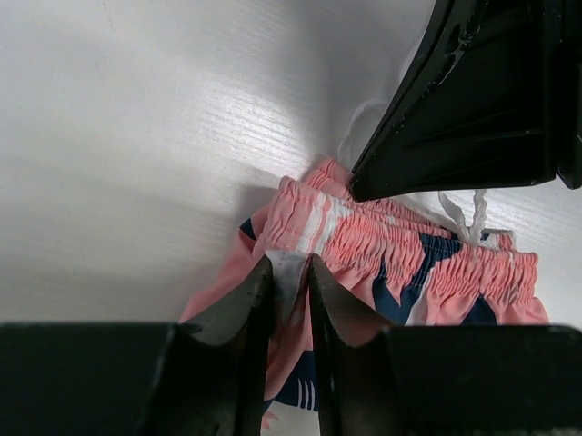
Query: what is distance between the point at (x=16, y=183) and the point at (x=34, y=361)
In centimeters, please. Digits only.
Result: 13
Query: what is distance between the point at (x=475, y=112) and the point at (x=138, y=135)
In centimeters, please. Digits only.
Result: 13
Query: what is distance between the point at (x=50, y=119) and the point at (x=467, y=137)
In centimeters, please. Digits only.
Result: 15
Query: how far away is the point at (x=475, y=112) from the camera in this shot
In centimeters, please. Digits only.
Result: 11
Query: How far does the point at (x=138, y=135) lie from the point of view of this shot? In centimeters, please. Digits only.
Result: 15
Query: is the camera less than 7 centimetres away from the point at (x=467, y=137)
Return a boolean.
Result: False
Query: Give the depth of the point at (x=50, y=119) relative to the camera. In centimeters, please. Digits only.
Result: 14
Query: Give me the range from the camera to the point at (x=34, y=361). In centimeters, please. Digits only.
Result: 3
